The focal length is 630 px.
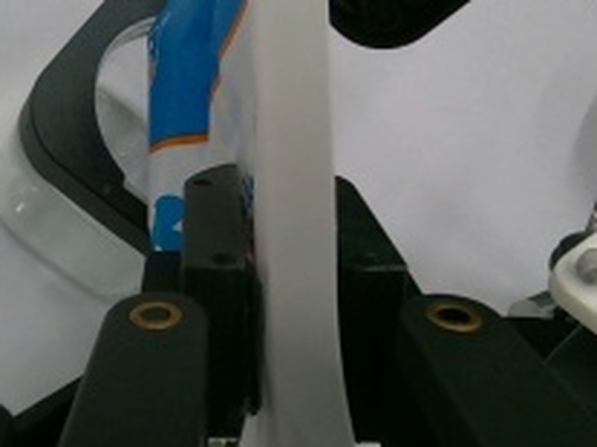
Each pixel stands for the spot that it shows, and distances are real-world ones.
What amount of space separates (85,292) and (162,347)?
0.162 m

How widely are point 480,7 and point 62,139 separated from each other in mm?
316

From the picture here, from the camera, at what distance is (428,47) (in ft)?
1.164

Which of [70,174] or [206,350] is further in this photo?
[70,174]

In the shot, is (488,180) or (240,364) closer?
(240,364)

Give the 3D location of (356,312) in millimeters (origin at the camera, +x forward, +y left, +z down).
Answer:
(84, -7, 12)

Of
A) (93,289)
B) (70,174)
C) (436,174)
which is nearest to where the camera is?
(70,174)

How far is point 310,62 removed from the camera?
8.0 cm

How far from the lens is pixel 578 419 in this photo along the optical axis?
63 mm

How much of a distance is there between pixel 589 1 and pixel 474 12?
127 mm

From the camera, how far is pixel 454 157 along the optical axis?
34.6 cm

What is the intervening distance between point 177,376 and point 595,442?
0.039 meters

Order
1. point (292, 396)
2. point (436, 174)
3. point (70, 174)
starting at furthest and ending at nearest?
point (436, 174) > point (70, 174) > point (292, 396)

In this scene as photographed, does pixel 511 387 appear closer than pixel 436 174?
Yes

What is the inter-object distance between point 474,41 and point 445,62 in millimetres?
31

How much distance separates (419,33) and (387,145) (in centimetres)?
13.8

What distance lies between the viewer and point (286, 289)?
0.253 feet

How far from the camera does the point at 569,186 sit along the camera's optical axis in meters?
0.397

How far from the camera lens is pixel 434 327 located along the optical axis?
0.075 m

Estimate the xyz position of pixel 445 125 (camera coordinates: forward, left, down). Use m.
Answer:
(0.348, -0.077, -0.052)

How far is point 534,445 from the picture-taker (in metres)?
0.059

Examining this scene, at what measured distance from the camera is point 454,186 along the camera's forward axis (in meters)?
0.341

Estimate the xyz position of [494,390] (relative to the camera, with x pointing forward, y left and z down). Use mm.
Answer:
(66, -19, 16)
